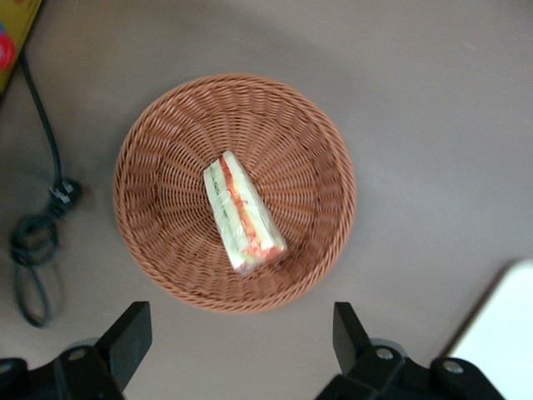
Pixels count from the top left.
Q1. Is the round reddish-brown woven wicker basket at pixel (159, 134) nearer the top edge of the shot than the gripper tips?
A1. Yes

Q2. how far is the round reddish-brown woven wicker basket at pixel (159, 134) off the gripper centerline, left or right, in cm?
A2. 12.2 cm left

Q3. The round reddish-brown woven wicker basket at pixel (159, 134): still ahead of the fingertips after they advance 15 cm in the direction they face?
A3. Yes

